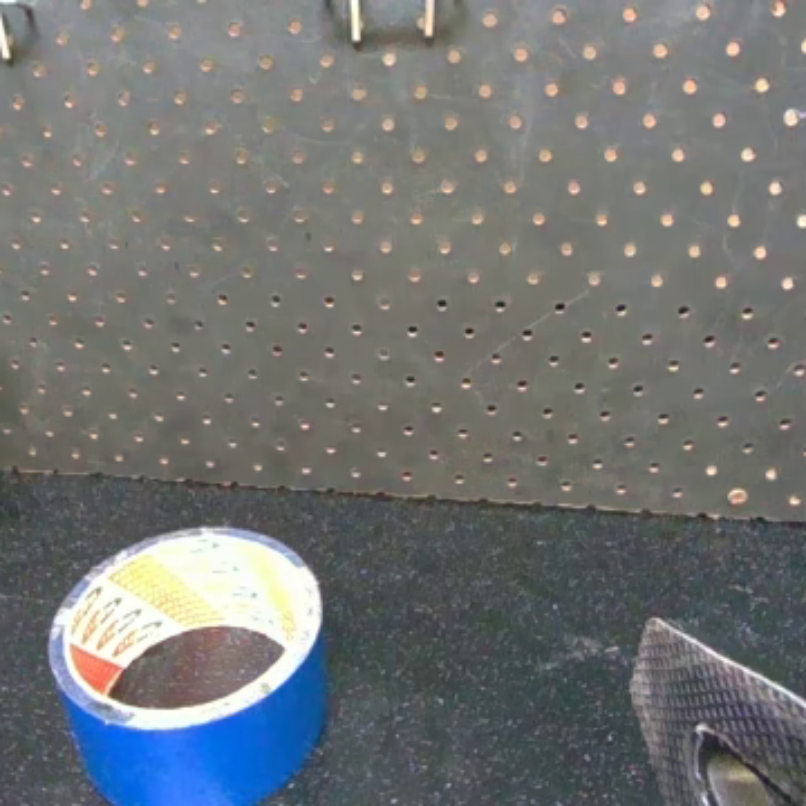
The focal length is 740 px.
Operator: Coming at the tape roll from the side nearest the gripper: is that from the left or right in the image?
Robot: right
Operator: If the robot was trying to centre the pegboard located at x=567, y=256, did its aim overshoot to the left?
Robot: yes
Operator: Would at least one of these be false in the camera view: 'the tape roll is left of the gripper', 'the gripper is right of the tape roll'?
Robot: no
